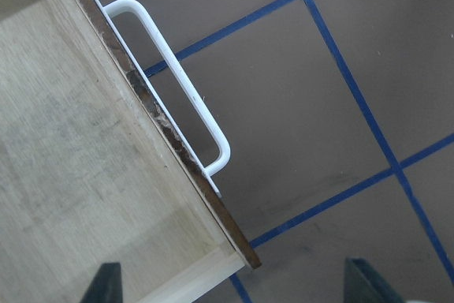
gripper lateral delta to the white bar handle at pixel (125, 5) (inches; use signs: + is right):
-3.0
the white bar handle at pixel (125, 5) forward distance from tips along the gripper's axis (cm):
15.1
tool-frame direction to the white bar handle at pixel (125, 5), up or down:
up
